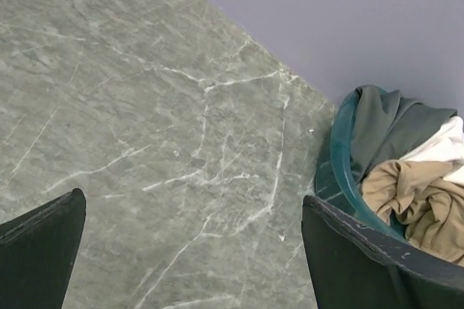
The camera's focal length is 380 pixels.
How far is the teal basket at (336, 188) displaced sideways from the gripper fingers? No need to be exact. Right: 7 inches
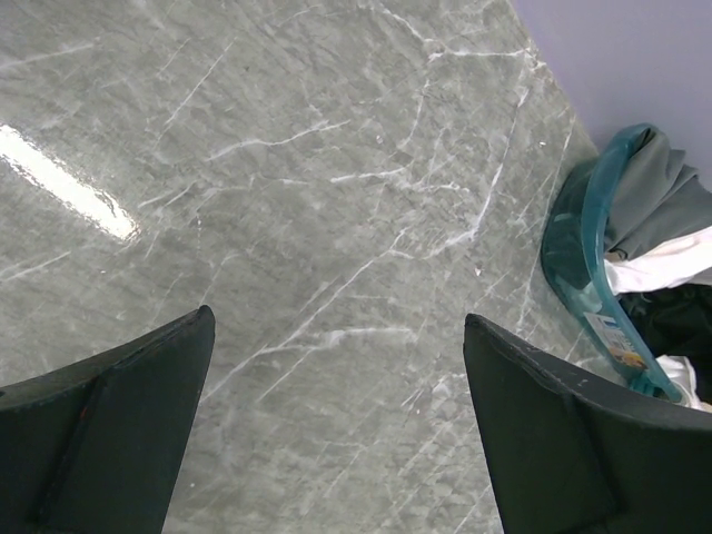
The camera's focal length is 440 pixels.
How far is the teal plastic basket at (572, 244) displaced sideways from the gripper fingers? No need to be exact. Right: 10 inches
